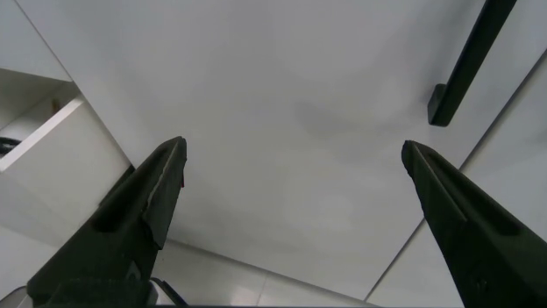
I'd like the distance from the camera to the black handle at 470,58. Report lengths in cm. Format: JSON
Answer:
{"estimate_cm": 15.8}
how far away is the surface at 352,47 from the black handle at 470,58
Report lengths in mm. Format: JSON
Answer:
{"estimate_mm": 71}
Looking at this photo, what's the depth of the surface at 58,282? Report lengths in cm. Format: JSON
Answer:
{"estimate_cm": 6.1}
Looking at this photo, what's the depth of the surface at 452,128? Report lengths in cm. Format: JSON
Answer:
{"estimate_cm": 21.7}
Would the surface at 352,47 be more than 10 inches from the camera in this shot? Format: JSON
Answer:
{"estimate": false}
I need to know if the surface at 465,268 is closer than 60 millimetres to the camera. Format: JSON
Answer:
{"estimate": false}
